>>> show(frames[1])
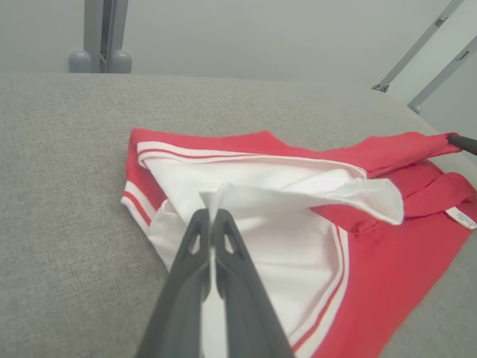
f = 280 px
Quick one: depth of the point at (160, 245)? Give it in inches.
6.1 inches

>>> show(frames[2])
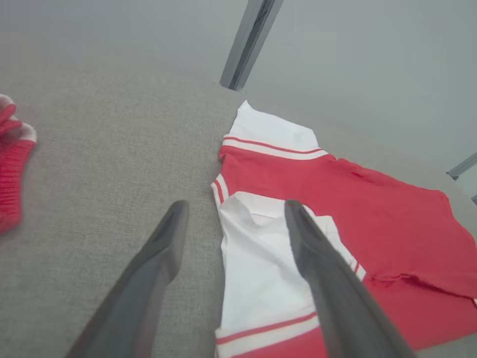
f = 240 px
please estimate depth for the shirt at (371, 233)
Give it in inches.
10.7 inches

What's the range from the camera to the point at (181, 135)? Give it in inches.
10.6 inches

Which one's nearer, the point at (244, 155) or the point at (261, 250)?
the point at (261, 250)

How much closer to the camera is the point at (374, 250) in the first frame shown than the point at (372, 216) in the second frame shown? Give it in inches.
2.5 inches

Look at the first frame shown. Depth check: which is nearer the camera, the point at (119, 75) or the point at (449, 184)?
the point at (119, 75)

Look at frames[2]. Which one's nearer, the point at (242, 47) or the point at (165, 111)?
the point at (165, 111)

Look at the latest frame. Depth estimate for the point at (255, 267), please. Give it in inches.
7.3 inches

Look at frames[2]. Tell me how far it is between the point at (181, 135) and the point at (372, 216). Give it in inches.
9.7 inches

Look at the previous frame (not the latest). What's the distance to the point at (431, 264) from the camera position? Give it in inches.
10.2 inches

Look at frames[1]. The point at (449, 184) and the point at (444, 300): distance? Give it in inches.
6.6 inches

